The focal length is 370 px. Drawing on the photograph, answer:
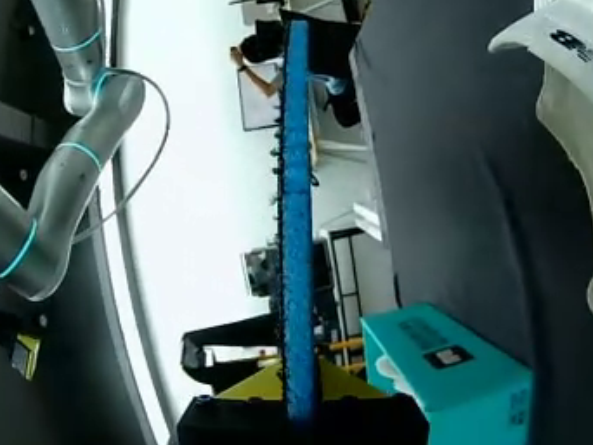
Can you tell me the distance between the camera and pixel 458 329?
0.511m

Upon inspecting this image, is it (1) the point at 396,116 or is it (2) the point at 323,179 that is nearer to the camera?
(1) the point at 396,116

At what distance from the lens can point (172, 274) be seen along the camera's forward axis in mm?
3213

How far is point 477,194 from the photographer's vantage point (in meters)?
0.436

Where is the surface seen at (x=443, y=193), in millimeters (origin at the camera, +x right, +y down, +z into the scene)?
(231, -47, 545)

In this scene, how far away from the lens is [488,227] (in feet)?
1.384

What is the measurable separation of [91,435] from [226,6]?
4.489 meters

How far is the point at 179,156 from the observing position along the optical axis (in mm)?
3180

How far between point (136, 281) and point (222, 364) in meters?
1.445

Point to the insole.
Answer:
[293,248]

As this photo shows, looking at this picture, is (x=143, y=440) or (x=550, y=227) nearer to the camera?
(x=550, y=227)

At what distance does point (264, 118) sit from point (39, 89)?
7.522ft

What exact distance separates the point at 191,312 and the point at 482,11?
331.1 centimetres

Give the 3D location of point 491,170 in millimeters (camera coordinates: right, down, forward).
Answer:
(234, -62, 392)

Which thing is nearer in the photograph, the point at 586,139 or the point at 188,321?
the point at 586,139

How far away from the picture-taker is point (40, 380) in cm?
235.4

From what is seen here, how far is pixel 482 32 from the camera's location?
336mm

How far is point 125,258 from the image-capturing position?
3211 millimetres
